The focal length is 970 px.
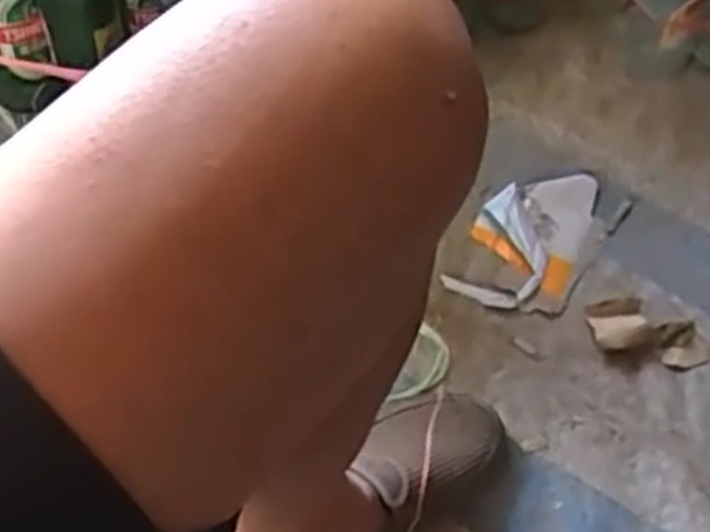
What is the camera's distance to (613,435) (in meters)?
0.83

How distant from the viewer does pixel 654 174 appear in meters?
1.01

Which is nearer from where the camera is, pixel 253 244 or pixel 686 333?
pixel 253 244

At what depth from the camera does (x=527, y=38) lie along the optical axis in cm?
108.2

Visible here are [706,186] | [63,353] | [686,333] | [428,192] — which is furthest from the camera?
[706,186]

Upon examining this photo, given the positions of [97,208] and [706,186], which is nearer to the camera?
[97,208]

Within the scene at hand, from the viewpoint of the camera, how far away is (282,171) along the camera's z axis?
11.18 inches

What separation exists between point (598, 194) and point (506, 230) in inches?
4.47

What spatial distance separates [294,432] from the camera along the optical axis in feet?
1.24

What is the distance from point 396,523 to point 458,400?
143 millimetres

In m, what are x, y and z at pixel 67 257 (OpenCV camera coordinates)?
(-0.082, -0.002, 0.276)

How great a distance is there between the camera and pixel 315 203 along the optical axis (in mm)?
288

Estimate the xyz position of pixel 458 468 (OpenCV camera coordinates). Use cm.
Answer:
(8.0, 15.7, 75.0)

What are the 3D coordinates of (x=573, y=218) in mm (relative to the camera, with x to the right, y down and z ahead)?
(214, -47, 959)

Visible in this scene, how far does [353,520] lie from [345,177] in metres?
0.41

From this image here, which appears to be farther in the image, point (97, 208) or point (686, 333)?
point (686, 333)

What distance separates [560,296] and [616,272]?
0.225ft

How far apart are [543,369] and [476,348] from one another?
0.06m

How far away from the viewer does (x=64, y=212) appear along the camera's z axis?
28.1 centimetres

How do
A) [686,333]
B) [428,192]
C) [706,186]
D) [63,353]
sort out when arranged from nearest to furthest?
[63,353] → [428,192] → [686,333] → [706,186]

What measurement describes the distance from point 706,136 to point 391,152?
2.761 feet

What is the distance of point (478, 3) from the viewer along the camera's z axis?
3.589 ft

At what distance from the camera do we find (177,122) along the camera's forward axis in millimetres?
285
